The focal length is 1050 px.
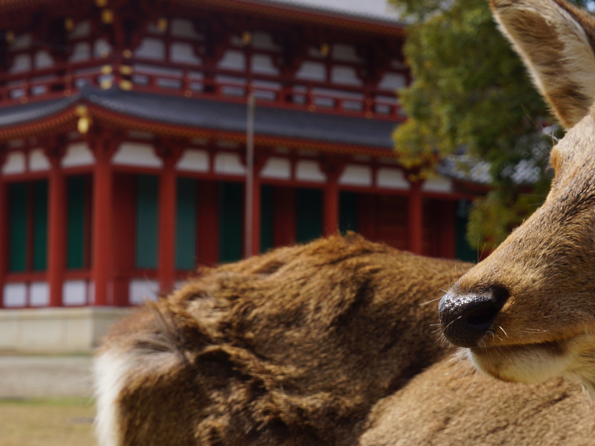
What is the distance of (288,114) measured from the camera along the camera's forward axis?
24.2m

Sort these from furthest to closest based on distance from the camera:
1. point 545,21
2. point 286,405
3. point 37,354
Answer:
point 37,354 → point 286,405 → point 545,21

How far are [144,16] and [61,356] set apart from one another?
7.50m

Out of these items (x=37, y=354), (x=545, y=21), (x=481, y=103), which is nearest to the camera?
(x=545, y=21)

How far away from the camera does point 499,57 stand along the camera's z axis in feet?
46.8

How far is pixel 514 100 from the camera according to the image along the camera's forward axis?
1444 cm

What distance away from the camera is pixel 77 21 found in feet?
78.1

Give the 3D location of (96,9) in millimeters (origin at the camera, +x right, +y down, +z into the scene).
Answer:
(-4306, -4583, 23028)

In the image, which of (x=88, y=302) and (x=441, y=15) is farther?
(x=88, y=302)

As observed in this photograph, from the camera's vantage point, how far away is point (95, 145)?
72.9 ft

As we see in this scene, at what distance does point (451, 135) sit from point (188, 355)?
12873mm

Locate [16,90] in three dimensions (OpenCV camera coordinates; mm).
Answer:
(-6496, -3087, 25047)

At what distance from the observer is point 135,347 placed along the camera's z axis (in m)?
3.43

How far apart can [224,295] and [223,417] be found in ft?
1.47

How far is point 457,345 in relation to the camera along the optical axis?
6.26 feet

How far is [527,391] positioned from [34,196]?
75.7 ft

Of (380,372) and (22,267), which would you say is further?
(22,267)

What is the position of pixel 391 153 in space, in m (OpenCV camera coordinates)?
(2.17, -1.59, 24.10)

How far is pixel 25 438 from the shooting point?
472 inches

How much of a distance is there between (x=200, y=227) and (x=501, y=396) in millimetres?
21655

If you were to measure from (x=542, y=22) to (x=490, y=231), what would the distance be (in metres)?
13.6

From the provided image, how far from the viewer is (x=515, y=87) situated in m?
14.4

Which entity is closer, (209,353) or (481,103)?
(209,353)
